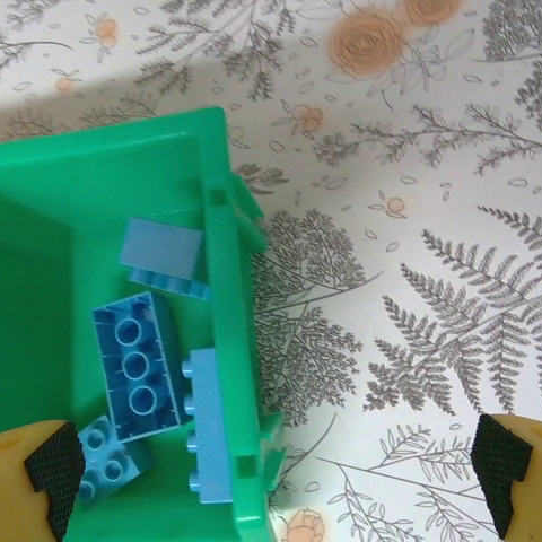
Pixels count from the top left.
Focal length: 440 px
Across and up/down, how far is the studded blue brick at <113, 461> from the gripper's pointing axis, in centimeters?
Move 7.2cm left and 8.8cm down.
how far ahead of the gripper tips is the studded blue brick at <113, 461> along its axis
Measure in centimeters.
Approximately 7.2cm.
